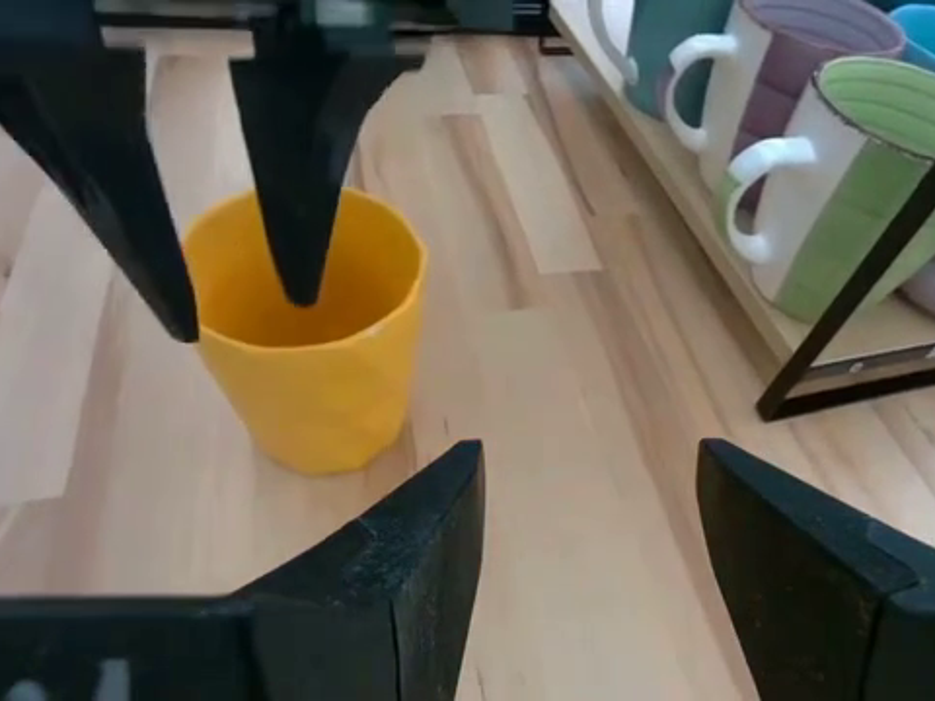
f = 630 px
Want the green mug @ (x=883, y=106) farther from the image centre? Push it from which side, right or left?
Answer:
Left
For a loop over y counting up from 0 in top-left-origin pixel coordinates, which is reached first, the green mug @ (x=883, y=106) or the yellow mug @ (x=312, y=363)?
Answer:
The green mug
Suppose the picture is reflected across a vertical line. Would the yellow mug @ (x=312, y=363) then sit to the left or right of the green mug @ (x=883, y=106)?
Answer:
Right
